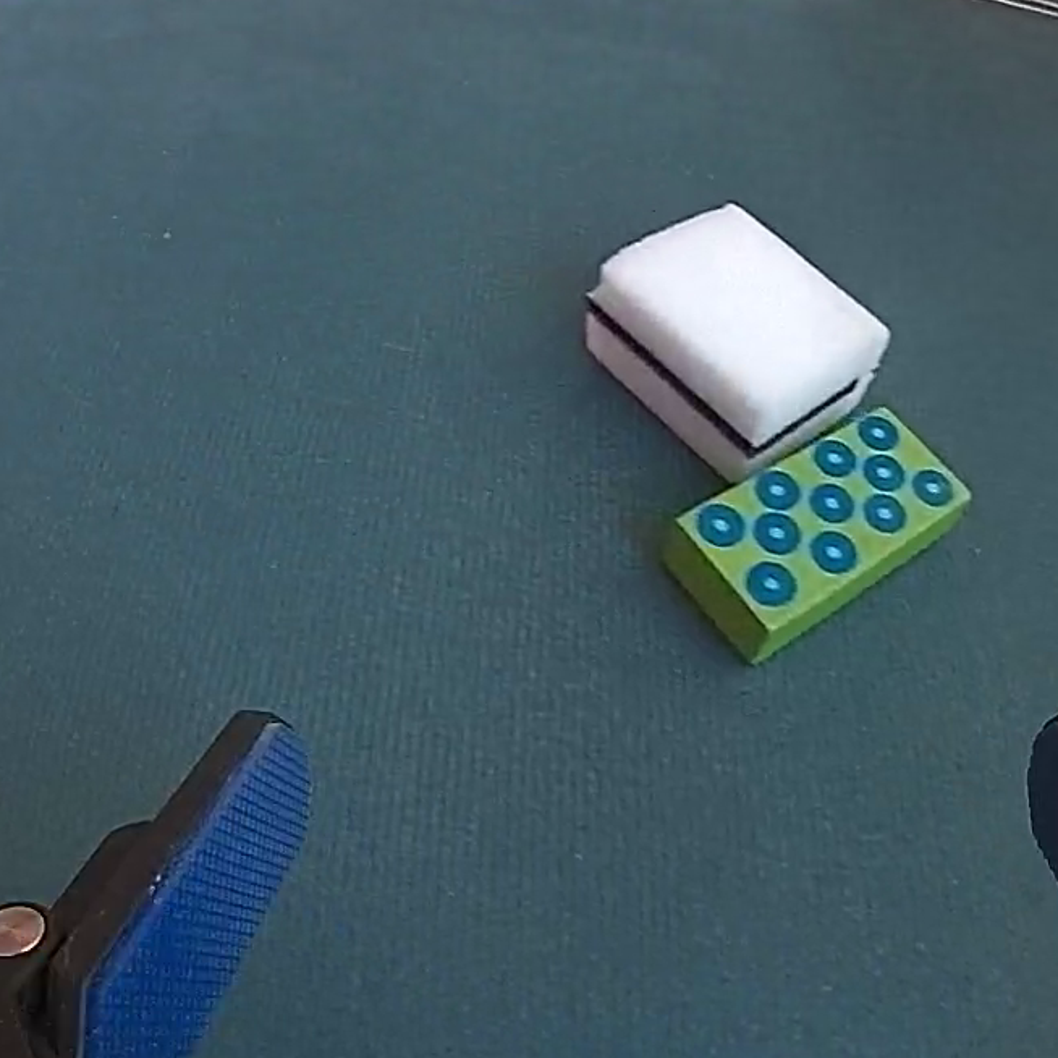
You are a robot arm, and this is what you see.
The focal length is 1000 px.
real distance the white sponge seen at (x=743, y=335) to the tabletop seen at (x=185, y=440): 12 cm
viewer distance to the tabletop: 20 cm
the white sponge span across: 6 cm
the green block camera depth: 19 cm
